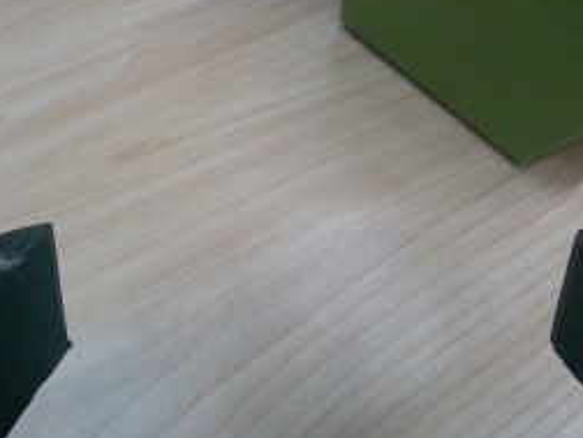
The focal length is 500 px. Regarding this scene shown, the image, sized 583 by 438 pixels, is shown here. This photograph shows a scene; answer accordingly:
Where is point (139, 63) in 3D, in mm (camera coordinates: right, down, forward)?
(-75, -76, 245)

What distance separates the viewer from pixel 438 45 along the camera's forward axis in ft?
0.698

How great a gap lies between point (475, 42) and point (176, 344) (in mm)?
156

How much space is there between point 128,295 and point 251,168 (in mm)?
71

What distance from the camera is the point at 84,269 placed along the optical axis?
0.178 meters

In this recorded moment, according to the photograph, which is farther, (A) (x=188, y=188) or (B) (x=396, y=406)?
(A) (x=188, y=188)

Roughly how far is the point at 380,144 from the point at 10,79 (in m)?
0.180

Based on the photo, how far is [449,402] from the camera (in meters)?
0.154

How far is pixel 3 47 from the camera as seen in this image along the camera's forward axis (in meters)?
0.253

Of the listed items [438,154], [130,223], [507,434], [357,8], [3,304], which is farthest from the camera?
[357,8]

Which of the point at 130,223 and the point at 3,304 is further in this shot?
the point at 130,223

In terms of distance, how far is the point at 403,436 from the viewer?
0.148 meters

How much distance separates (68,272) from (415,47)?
0.561 ft

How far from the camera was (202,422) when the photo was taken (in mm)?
149

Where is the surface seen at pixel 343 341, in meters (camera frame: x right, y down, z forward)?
(0.017, 0.040, 0.165)

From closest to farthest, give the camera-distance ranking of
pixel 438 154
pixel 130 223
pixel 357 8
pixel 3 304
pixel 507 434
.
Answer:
pixel 3 304, pixel 507 434, pixel 130 223, pixel 438 154, pixel 357 8

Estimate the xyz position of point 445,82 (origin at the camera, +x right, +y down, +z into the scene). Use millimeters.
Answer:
(65, -58, 219)

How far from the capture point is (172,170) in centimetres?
20.5

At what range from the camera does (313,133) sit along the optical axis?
0.717 ft

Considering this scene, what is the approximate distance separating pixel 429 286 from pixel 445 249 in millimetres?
17

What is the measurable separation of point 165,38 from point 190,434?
19.6cm

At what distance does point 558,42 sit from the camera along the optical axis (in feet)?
0.555

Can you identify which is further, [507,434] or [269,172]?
[269,172]
